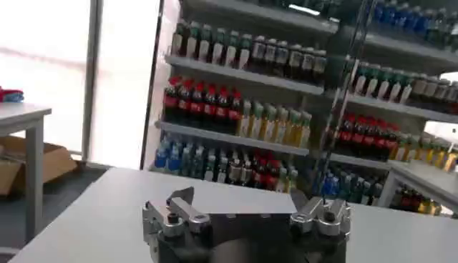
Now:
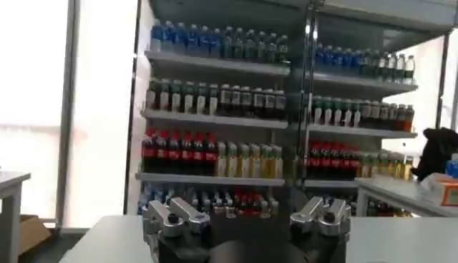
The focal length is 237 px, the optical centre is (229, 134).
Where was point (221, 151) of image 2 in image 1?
[246, 111]
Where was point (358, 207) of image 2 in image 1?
[384, 192]
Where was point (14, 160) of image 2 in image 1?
[44, 92]
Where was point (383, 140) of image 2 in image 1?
[428, 122]
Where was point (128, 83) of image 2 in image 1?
[153, 22]
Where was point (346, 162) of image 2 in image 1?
[381, 141]
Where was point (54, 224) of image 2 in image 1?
[80, 157]
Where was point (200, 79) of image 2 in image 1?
[233, 27]
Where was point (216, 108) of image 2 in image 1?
[246, 62]
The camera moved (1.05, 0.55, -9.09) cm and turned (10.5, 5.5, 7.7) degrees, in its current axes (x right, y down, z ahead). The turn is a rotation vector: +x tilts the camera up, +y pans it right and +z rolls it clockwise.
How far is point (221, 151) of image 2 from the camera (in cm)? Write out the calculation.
Same point in image 1: (246, 111)
Lens distortion: small
Corrected for the turn = (246, 111) rotated by (-10.5, -5.5, -7.7) degrees = (223, 154)
Shift in y = 154 - 151 = 3 px, too small to triangulate
Depth by eye ≈ 142.5 cm
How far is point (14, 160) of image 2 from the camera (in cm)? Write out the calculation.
Same point in image 1: (44, 92)
Lens distortion: small
Corrected for the turn = (44, 92) rotated by (-10.5, -5.5, -7.7) degrees = (4, 163)
Shift in x = 4 - 14 = -10 px
Pixels from centre = 4 - 229 = -225 px
Depth = (focal length * move right - pixels from centre * move ahead) / shift = (237 * 1.05 - (-225) * (-9.09)) / (-10) = (248.85 - 2045.25) / (-10) = -1796.4 / (-10) = 179.6 cm
